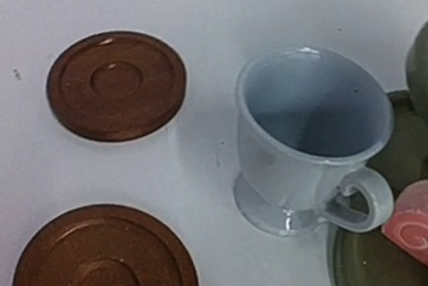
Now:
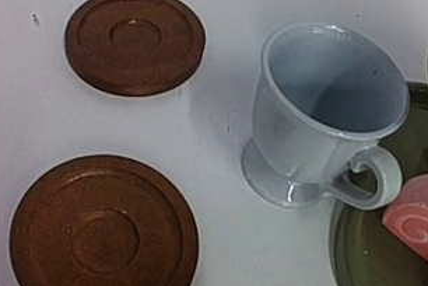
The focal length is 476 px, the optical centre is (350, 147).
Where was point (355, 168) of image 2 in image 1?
[345, 192]
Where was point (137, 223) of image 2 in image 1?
[136, 270]
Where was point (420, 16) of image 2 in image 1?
[404, 21]
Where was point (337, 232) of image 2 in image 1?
[335, 255]
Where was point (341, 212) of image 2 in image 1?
[336, 236]
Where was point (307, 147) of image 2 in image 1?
[293, 178]
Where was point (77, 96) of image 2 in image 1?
[65, 147]
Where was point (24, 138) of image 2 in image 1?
[17, 195]
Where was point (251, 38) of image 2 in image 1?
[233, 67]
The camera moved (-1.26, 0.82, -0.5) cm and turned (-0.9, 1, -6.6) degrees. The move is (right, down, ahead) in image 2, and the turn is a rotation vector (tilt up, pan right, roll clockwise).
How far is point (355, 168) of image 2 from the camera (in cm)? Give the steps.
Match in image 1: (345, 192)
Lens distortion: small
Corrected for the turn = (345, 192) rotated by (0.9, -1, 6.6) degrees = (332, 183)
Shift in x = 332 - 355 = -23 px
Pixels from centre = 332 - 350 = -18 px
Depth = (focal length · move right - pixels from centre · move ahead) / shift = (476 · (-1.26) - (-18) · (-0.5)) / (-23) = (-599.76 - 9) / (-23) = -608.76 / (-23) = 26.5 cm
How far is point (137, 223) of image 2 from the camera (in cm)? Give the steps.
Match in image 1: (136, 270)
Lens distortion: too large to triangulate
Estimated depth ≈ 25.1 cm
